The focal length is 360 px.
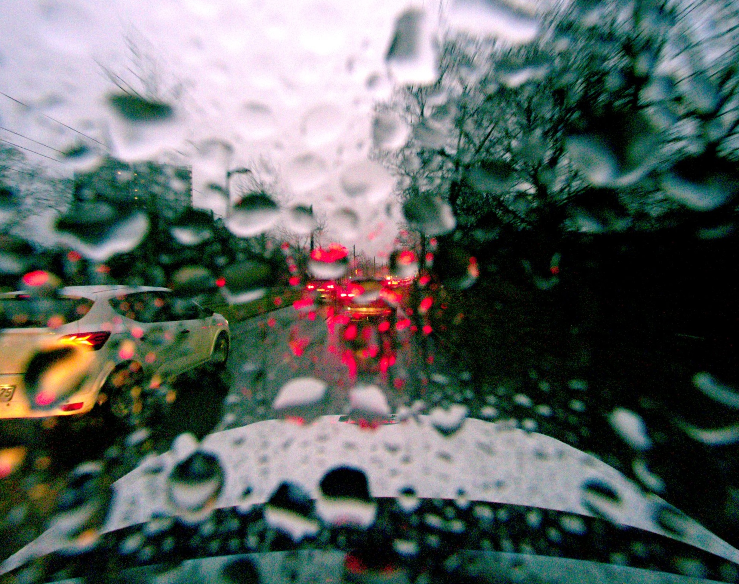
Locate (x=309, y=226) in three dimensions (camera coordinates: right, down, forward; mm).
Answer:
(-5081, -5540, 30799)

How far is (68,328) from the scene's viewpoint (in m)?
3.32

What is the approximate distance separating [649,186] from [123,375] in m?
10.5

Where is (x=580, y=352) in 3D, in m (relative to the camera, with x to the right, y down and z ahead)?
(2.98, 0.83, 5.18)

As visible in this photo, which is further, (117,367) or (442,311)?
(442,311)

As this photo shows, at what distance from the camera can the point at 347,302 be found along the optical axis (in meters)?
10.7

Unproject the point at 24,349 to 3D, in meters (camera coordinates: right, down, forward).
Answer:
(-2.83, 0.47, 2.96)

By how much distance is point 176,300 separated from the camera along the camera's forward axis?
5.15m

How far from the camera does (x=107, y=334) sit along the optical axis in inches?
145

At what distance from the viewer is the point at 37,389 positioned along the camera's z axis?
295 centimetres

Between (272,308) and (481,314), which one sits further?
(272,308)

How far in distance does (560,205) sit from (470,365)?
354 inches

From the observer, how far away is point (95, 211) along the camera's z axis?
20047mm

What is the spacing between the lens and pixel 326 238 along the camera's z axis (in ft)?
132

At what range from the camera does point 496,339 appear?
23.5 ft

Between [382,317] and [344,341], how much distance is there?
129 centimetres

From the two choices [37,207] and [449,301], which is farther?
[37,207]

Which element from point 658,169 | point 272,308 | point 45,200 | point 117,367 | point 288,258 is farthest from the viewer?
point 288,258

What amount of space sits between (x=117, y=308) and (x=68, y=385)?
968mm

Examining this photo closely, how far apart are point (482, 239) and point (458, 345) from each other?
1930 cm

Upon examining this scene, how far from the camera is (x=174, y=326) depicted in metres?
4.95

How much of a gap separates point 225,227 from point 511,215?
102 ft

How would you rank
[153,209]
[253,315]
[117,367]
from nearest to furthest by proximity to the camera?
[117,367]
[153,209]
[253,315]
